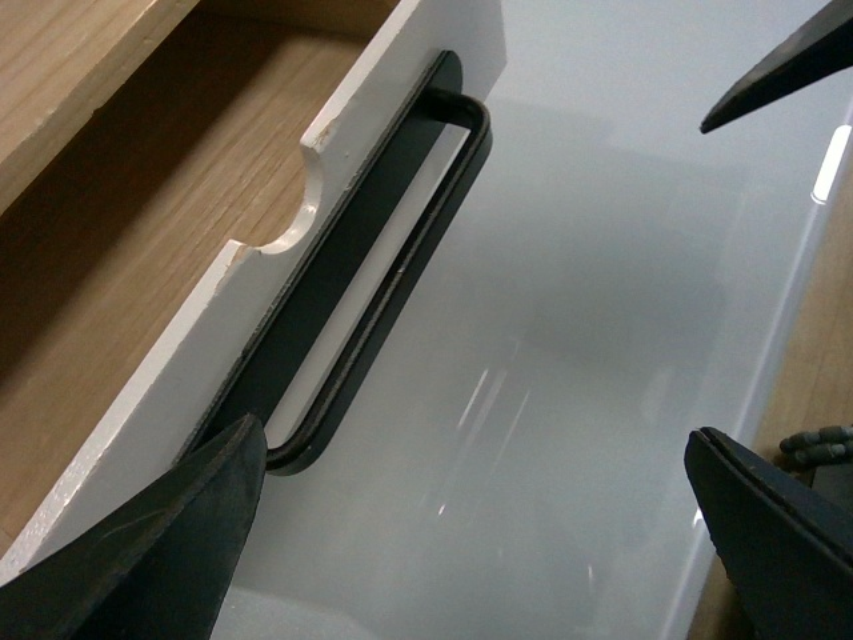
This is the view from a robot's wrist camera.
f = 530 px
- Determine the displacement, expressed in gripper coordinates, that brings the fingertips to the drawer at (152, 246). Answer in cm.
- 14.3 cm left, then 2.6 cm down, then 16.8 cm forward
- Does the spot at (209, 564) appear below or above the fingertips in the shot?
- below
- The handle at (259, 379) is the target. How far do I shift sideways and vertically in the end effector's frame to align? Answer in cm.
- 6.3 cm left, then 3.2 cm down
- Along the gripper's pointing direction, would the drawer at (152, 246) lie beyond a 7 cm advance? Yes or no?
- yes
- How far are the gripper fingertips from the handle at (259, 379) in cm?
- 9.6 cm
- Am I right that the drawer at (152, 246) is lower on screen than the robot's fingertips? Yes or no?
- no
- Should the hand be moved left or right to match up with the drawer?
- left
